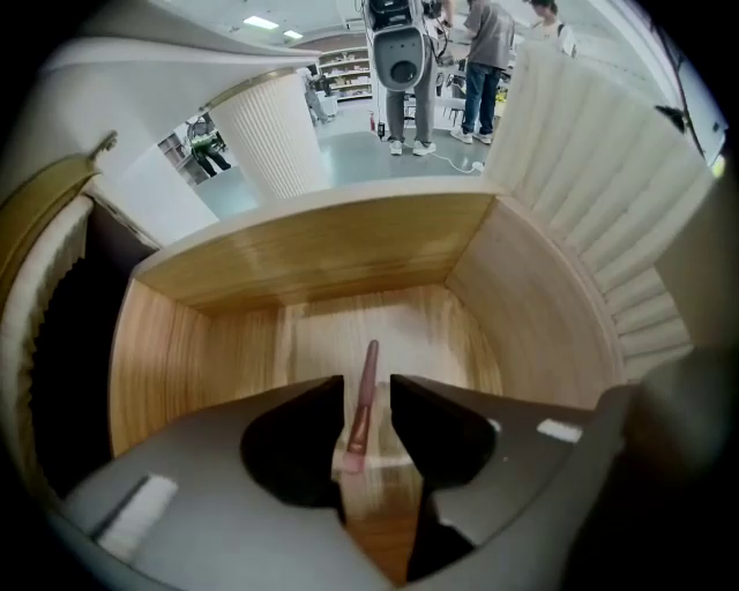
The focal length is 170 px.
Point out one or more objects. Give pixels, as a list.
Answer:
- slim pink brush [370,367]

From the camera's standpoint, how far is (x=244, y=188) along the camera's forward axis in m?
1.428

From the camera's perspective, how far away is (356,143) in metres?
1.483

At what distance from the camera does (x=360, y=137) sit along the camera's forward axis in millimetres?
1536

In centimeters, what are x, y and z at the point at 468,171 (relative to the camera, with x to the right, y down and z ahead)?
(81.5, -101.8, 113.8)

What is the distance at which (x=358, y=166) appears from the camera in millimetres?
1281

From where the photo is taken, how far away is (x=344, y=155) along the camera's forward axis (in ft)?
4.586

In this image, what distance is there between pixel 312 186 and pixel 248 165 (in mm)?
253

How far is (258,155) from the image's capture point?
0.416 meters

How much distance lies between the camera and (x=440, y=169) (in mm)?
1169

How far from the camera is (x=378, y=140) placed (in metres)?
1.463

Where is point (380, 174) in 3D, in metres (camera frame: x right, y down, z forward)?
(0.092, -0.939, 1.198)
